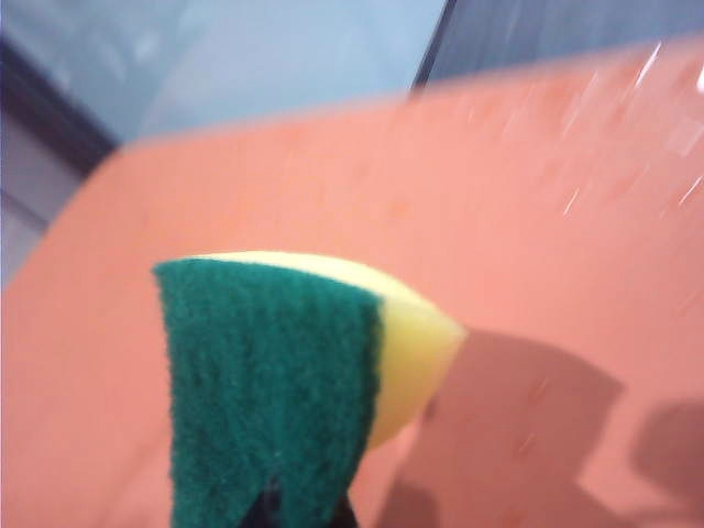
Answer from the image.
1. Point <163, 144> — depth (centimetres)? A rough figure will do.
~51 cm
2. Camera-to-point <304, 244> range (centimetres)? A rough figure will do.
~32 cm
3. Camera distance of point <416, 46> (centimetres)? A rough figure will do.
~157 cm
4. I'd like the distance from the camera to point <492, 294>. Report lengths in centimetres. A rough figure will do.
~24 cm
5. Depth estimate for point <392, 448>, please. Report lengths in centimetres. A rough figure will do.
~21 cm
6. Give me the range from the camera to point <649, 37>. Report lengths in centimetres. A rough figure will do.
~130 cm
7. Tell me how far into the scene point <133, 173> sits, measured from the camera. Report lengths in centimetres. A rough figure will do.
~50 cm
